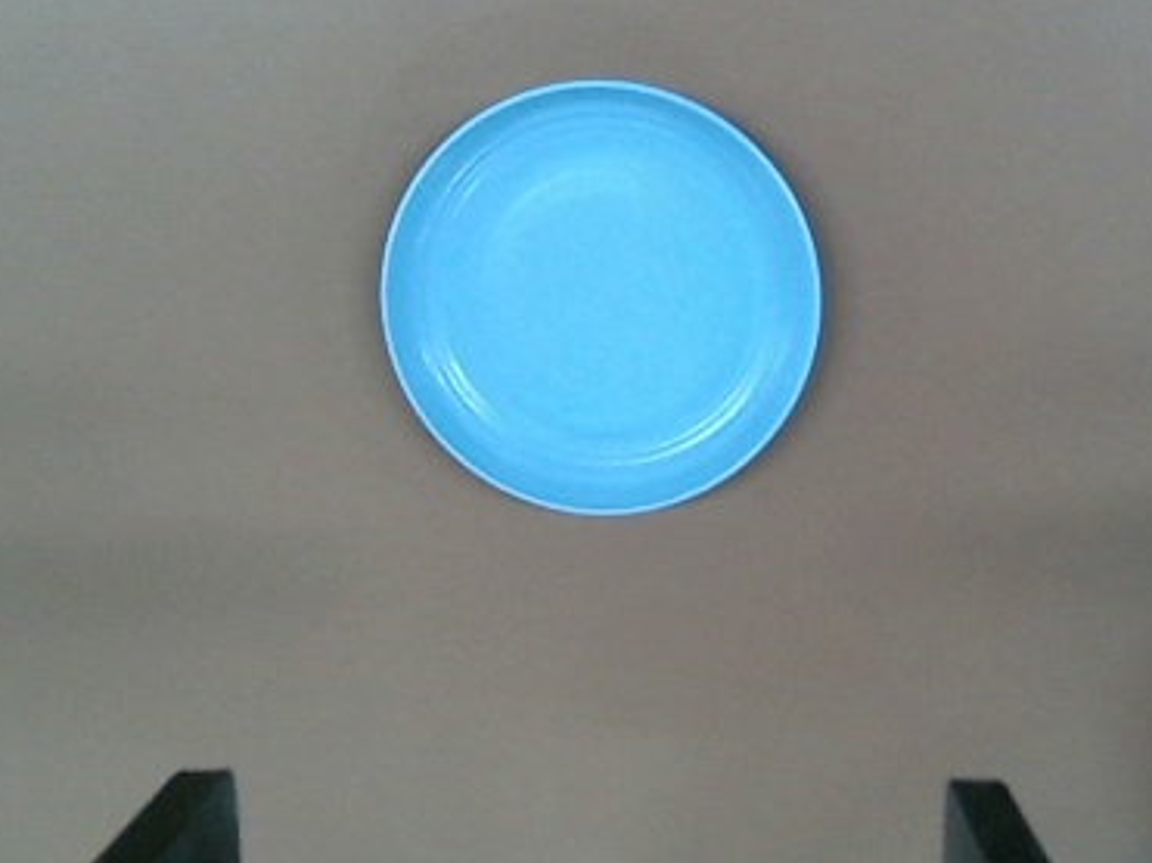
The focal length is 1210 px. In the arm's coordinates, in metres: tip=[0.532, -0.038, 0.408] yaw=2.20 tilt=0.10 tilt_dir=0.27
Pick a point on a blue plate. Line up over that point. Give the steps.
Blue plate: pixel (600, 265)
Where the gripper would land: (679, 318)
Error right in the picture ≈ -0.036 m
Error up in the picture ≈ 0.025 m
Picture right, in the arm's axes = (cos(yaw), sin(yaw)) = (cos(2.20), sin(2.20)) = (-0.589, 0.808)
Picture up, in the arm's axes = (-sin(yaw), cos(yaw)) = (-0.808, -0.589)
Move = error right * picture right + error up * picture up = -0.036 * (-0.589, 0.808) + 0.025 * (-0.808, -0.589) = (0.001, -0.044) m
Target = tip + move = (0.532, -0.038) + (0.001, -0.044) = (0.533, -0.082) m
Distance to move = sqrt(0.001^2 + (-0.044)^2) = 0.044 m
Lined up before the move (within 0.02 m)? 0.044 >= 0.02, so no
